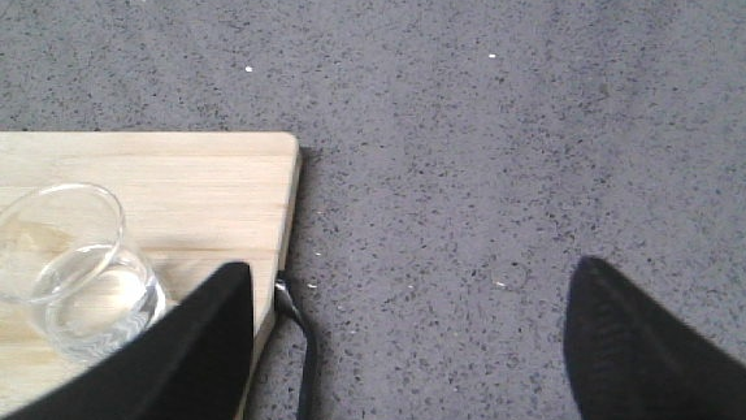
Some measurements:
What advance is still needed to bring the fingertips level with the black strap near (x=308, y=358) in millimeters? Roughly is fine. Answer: about 112 millimeters
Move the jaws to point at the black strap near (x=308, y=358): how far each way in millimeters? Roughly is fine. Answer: left 44 millimeters and down 107 millimeters
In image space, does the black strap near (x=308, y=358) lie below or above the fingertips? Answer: below
